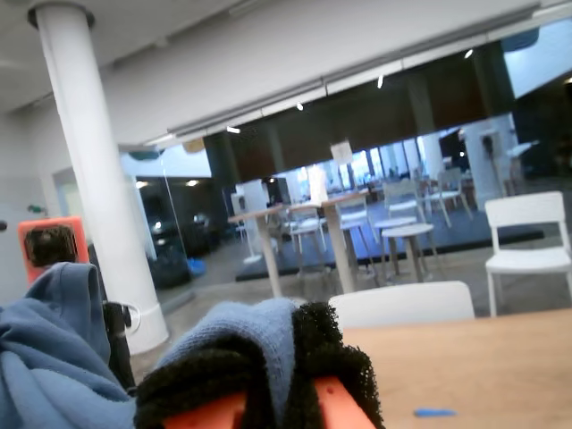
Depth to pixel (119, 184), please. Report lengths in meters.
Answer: 2.454
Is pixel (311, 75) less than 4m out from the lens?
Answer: Yes.
